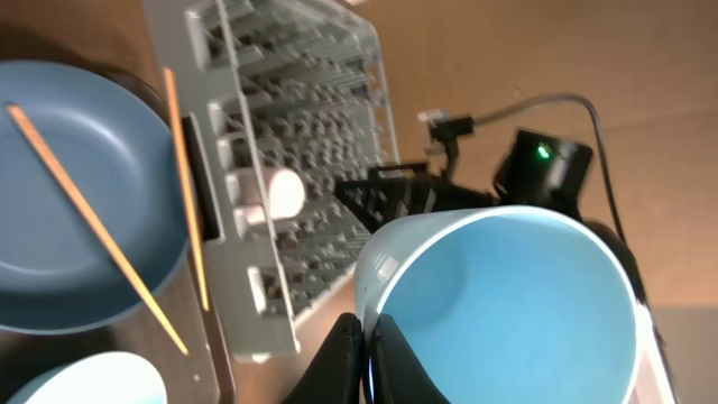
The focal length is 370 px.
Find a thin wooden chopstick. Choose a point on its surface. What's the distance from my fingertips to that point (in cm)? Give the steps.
Where the fingertips would meet: pixel (358, 331), depth ~ 9.5 cm
Thin wooden chopstick: pixel (18, 116), depth ~ 27.2 cm
Forward = object depth - fingertip depth = 27.2 - 9.5 = 17.7 cm
Right of the fingertips ~ -25.8 cm
Down from the fingertips ~ -9.9 cm
Straight-line distance = sqrt(forward**2 + right**2 + down**2) = sqrt(17.7**2 + (-25.8)**2 + (-9.9)**2) = 32.8 cm
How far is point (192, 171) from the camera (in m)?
0.413
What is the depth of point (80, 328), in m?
0.266
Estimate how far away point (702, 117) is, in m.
0.711
